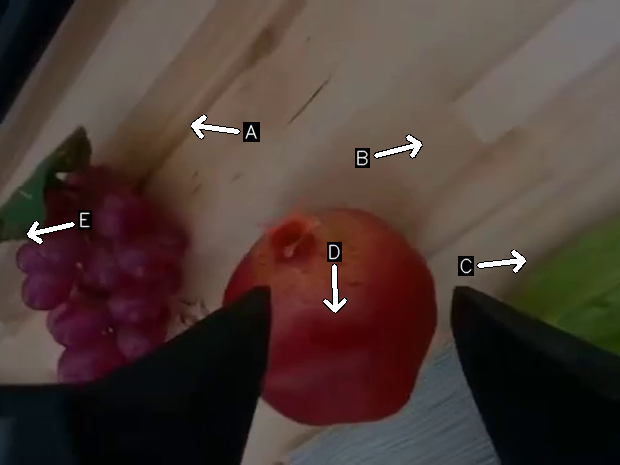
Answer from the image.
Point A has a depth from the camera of 7.2 inches.
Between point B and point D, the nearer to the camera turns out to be point D.
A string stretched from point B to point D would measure 3.4 inches.
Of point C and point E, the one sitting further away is point C.
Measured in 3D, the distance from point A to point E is 2.9 inches.
